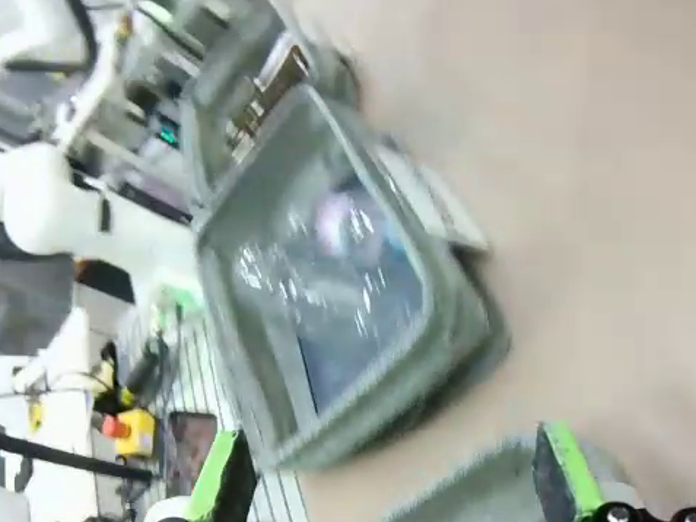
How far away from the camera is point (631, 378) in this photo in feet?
1.014

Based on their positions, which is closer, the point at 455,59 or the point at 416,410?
the point at 416,410

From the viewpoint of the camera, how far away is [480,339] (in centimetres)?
35.9

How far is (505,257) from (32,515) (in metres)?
1.135

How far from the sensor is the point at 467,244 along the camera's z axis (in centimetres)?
40.0

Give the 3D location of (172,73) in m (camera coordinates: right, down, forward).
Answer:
(-0.878, -0.943, 2.451)

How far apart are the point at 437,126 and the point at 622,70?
7.60 inches

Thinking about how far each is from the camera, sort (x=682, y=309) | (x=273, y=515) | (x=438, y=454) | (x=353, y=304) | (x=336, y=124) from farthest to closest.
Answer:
(x=273, y=515) > (x=353, y=304) > (x=336, y=124) > (x=438, y=454) > (x=682, y=309)

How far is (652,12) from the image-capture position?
0.389 m

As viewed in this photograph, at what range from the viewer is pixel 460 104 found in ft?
1.661

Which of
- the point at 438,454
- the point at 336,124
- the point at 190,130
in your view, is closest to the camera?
the point at 438,454

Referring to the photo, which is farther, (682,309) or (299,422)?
(299,422)

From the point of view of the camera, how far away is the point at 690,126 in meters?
0.336

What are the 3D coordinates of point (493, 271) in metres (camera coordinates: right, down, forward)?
(0.116, 0.008, 0.413)

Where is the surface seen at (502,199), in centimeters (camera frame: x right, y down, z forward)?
(13.0, -5.4, 43.3)

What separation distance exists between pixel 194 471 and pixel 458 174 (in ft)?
1.666

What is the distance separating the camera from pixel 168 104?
226.6cm

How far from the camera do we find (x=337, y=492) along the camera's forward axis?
43.2 centimetres

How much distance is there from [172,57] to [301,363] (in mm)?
2500

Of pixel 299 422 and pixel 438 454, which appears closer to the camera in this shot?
pixel 438 454

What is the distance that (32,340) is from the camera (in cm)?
435.1

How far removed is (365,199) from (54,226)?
493 millimetres

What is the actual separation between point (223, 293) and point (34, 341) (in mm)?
4806
